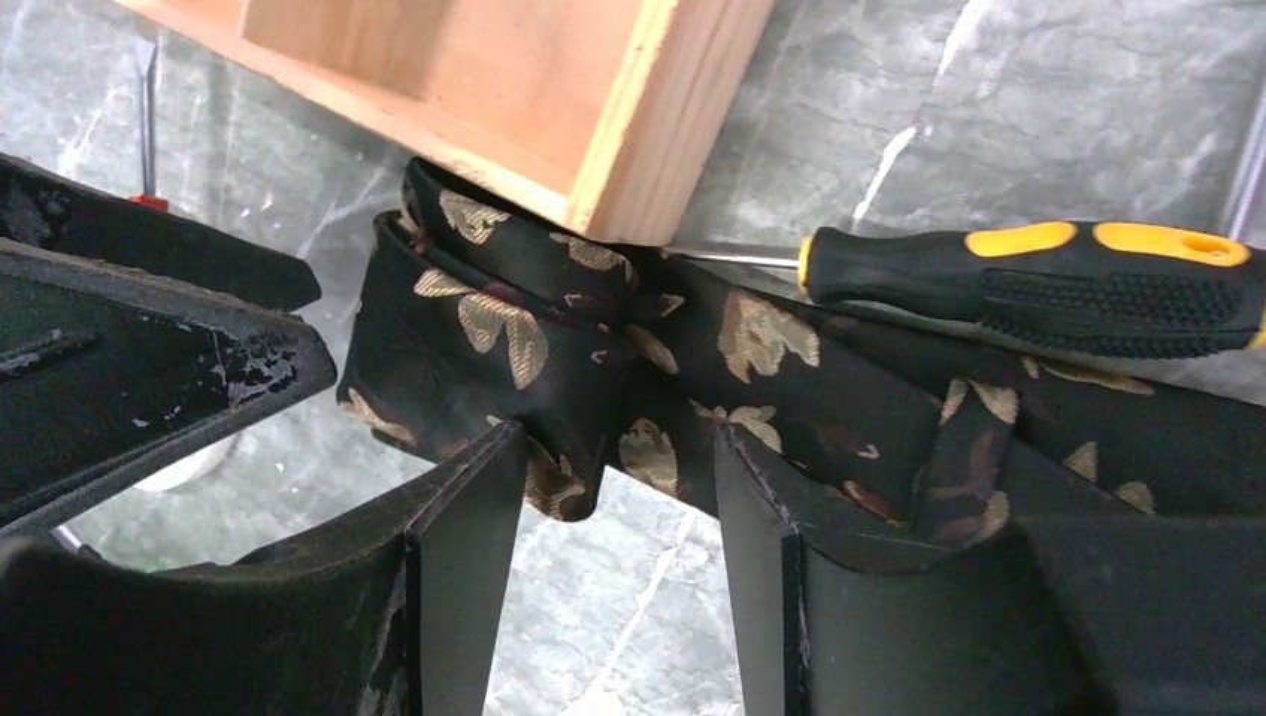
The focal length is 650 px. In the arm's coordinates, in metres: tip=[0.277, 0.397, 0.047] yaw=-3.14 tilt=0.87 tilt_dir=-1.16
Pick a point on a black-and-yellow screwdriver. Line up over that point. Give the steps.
Black-and-yellow screwdriver: pixel (1114, 290)
Spot straight below the gripper: (666, 417)
Offset right in the image ≈ 0.095 m
Offset up in the image ≈ 0.033 m
Image right, in the arm's axes = (cos(yaw), sin(yaw)) = (cos(-3.14), sin(-3.14)) = (-1.000, -0.002)
Image up, in the arm's axes = (-sin(yaw), cos(yaw)) = (0.002, -1.000)
Move = offset right * image right + offset up * image up = 0.095 * (-1.000, -0.002) + 0.033 * (0.002, -1.000) = (-0.095, -0.033) m
Target = tip + move = (0.277, 0.397) + (-0.095, -0.033) = (0.182, 0.364) m
Distance to move = sqrt((-0.095)^2 + (-0.033)^2) = 0.101 m
Lined up before the move (within 0.02 m)? 0.101 >= 0.02, so no
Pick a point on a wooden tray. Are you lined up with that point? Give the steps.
Wooden tray: pixel (556, 96)
Spot straight below the gripper: (666, 417)
Offset right in the image ≈ -0.034 m
Offset up in the image ≈ 0.088 m
Image right, in the arm's axes = (cos(yaw), sin(yaw)) = (cos(-3.14), sin(-3.14)) = (-1.000, -0.002)
Image up, in the arm's axes = (-sin(yaw), cos(yaw)) = (0.002, -1.000)
Move = offset right * image right + offset up * image up = -0.034 * (-1.000, -0.002) + 0.088 * (0.002, -1.000) = (0.034, -0.088) m
Target = tip + move = (0.277, 0.397) + (0.034, -0.088) = (0.311, 0.309) m
Distance to move = sqrt(0.034^2 + (-0.088)^2) = 0.094 m
Lined up (within 0.02 m)? 0.094 >= 0.02, so no
